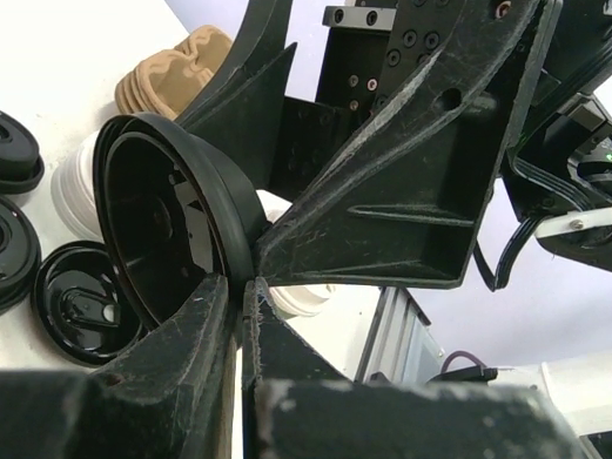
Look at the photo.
**Can you measure point [154, 294] to point [384, 336] (centimeters)? A rough figure will do. Don't use digits.**
fifty-six centimetres

**Now determine: point [190, 276] or point [500, 324], which is farther from the camera?**
point [500, 324]

**How far back from the lens is point [156, 213] (centimeters)? A rough figure will do. Don't use digits.**
nineteen centimetres

**whether point [154, 294] is farther from the viewer than point [384, 336]
(yes/no)**
no

**In this picture, how far from the camera is point [590, 108] (centimeters)? A rough figure will do. Don't use digits.**
twenty-six centimetres

